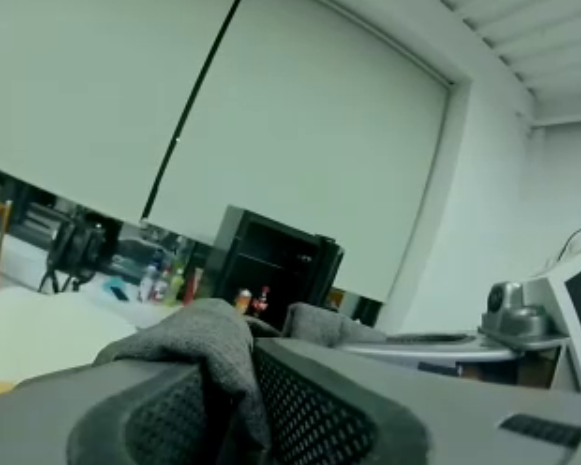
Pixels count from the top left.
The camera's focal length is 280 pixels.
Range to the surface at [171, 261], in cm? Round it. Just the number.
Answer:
181
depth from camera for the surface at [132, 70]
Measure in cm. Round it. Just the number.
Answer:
120
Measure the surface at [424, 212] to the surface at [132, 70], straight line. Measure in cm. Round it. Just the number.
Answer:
207
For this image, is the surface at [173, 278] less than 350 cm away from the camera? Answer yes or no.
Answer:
yes
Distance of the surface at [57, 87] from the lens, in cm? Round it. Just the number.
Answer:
106
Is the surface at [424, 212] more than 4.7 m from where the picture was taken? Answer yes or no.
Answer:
no
